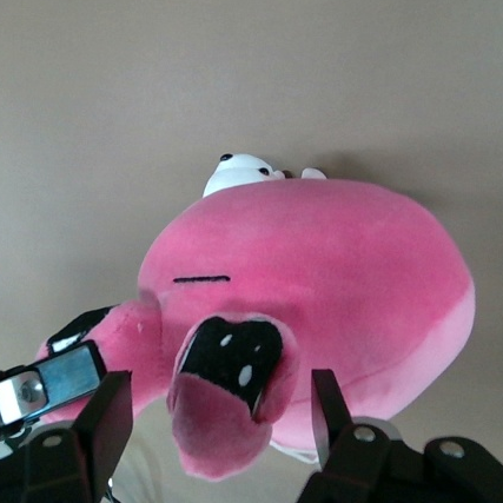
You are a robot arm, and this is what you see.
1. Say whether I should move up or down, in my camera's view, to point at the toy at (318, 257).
Up
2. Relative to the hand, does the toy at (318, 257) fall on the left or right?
Right
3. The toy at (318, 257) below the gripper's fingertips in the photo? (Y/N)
N
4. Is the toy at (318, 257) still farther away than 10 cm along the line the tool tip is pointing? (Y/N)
N
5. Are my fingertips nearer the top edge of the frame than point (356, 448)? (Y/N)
Y
